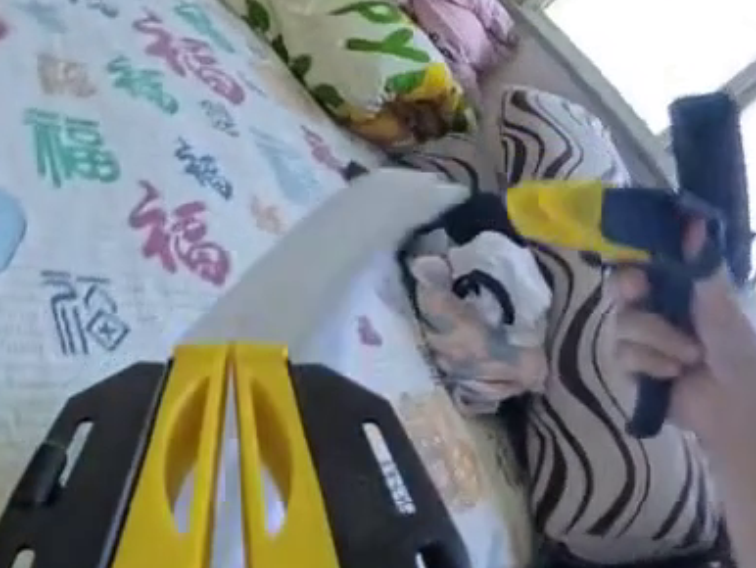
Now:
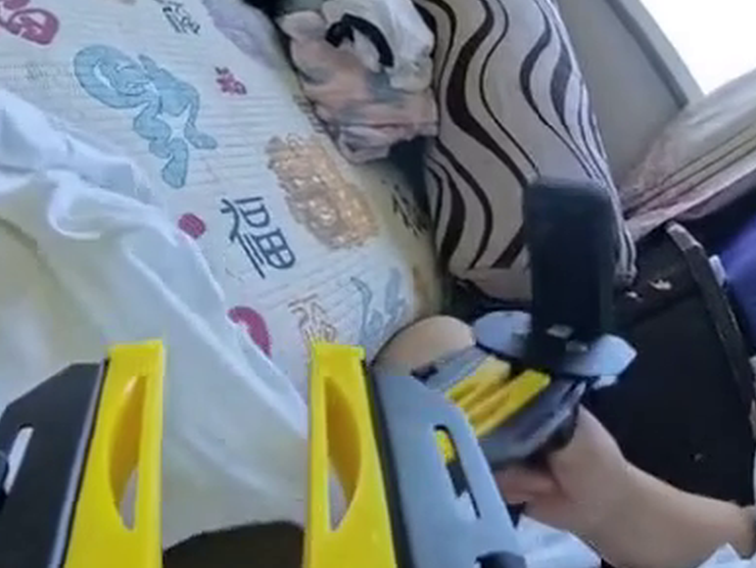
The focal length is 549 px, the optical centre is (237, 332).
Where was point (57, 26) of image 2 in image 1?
[229, 265]
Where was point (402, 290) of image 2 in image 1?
[501, 553]
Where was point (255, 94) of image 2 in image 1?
[388, 346]
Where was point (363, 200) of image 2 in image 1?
[473, 459]
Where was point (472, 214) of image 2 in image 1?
[574, 477]
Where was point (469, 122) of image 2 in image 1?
[577, 385]
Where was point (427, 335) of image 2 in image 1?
out of view
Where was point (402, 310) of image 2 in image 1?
out of view
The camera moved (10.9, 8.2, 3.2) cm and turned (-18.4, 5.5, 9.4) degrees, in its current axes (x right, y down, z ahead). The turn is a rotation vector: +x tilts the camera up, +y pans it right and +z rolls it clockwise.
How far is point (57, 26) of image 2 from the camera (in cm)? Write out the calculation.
In image 1: (229, 265)
Lens distortion: too large to triangulate
Depth ≈ 57.4 cm
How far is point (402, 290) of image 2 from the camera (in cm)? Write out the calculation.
In image 1: (501, 553)
Lens distortion: too large to triangulate
Depth ≈ 82.6 cm
